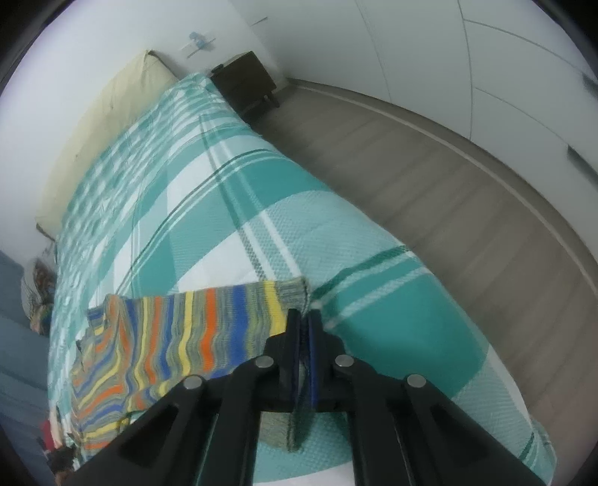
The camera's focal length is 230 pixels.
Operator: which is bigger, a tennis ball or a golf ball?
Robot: a tennis ball is bigger than a golf ball.
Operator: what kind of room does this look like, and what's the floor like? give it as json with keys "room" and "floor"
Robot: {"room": "bedroom", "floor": "grey-brown, wood-look"}
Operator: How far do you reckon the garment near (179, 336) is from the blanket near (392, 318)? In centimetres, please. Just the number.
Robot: 16.2
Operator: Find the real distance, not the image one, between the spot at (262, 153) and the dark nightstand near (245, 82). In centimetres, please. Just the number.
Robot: 129.1
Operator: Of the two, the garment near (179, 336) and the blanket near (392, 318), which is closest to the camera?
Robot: blanket
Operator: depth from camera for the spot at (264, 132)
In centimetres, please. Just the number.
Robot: 117.7
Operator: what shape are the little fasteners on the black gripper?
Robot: small and round
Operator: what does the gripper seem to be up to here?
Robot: it seems to be handling a colorful striped piece of fabric, maybe to fold or straighten it.
